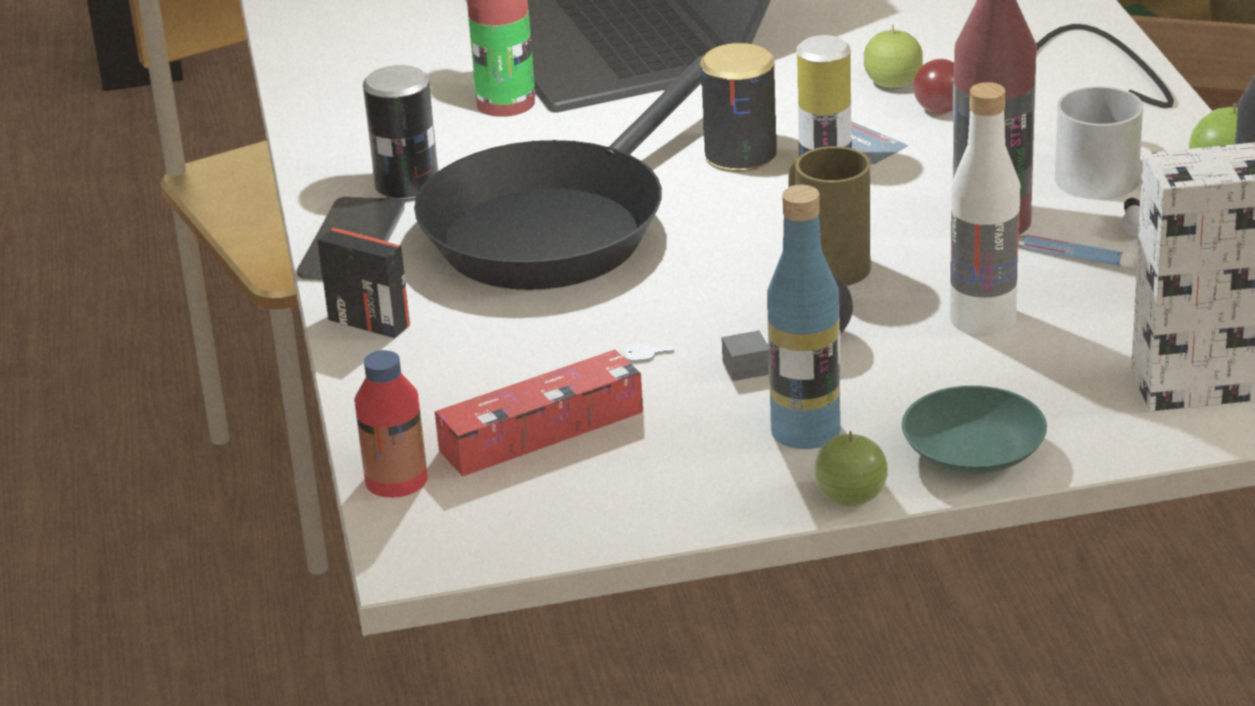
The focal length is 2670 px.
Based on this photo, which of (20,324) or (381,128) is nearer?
(381,128)

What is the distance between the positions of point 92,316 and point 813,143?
2013 mm

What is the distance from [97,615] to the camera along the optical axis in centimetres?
367.7

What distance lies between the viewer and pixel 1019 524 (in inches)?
86.84

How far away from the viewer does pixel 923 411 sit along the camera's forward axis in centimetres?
227.2

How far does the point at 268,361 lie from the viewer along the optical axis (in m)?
4.21

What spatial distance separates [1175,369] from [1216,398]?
0.168 feet

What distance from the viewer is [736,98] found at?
2636mm

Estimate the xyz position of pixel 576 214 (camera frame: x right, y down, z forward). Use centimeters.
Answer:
(-5.1, -13.6, 262.1)

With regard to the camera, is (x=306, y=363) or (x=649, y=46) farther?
(x=306, y=363)

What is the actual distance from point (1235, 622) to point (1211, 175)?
4.836ft

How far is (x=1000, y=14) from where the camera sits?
7.992 feet

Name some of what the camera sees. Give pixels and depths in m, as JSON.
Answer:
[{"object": "can", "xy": [400, 129], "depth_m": 2.625}, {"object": "key", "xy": [644, 352], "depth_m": 2.402}]

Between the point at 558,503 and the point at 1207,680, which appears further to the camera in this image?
the point at 1207,680

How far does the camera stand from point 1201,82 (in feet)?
13.03

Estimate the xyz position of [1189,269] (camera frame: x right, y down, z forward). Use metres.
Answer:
(0.466, -0.069, 2.212)

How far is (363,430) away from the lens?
221.3 cm

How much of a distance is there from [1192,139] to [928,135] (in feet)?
0.92
